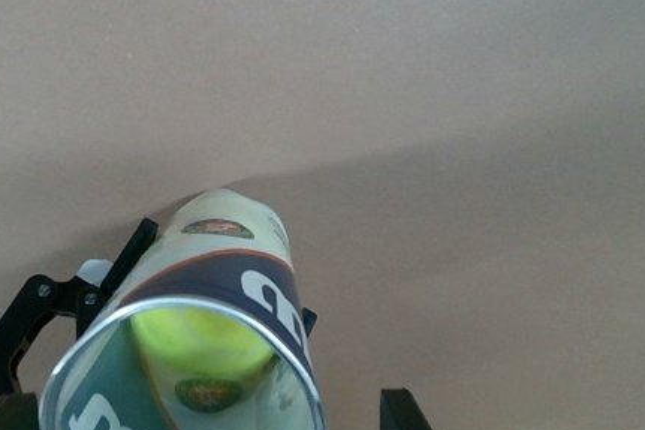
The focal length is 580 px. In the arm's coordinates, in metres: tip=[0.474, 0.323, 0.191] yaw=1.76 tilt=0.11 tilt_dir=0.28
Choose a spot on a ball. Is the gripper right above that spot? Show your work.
Ball: pixel (202, 337)
Spot straight below the gripper: (217, 315)
Error right in the image ≈ -0.006 m
Error up in the image ≈ -0.009 m
Image right, in the arm's axes = (cos(yaw), sin(yaw)) = (cos(1.76), sin(1.76)) = (-0.188, 0.982)
Image up, in the arm's axes = (-sin(yaw), cos(yaw)) = (-0.982, -0.188)
Move = error right * image right + error up * image up = -0.006 * (-0.188, 0.982) + (-0.009) * (-0.982, -0.188) = (0.010, -0.004) m
New position = tip + move = (0.474, 0.323) + (0.010, -0.004) = (0.484, 0.319) m
Distance to move = sqrt(0.010^2 + (-0.004)^2) = 0.011 m
Lined up (within 0.02 m)? 0.011 < 0.02, so yes
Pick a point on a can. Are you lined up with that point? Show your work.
Can: pixel (217, 276)
Spot straight below the gripper: (217, 315)
Error right in the image ≈ 0.002 m
Error up in the image ≈ 0.033 m
Image right, in the arm's axes = (cos(yaw), sin(yaw)) = (cos(1.76), sin(1.76)) = (-0.188, 0.982)
Image up, in the arm's axes = (-sin(yaw), cos(yaw)) = (-0.982, -0.188)
Move = error right * image right + error up * image up = 0.002 * (-0.188, 0.982) + 0.033 * (-0.982, -0.188) = (-0.033, -0.004) m
New position = tip + move = (0.474, 0.323) + (-0.033, -0.004) = (0.441, 0.319) m
Distance to move = sqrt((-0.033)^2 + (-0.004)^2) = 0.033 m
Lined up (within 0.02 m)? 0.033 >= 0.02, so no
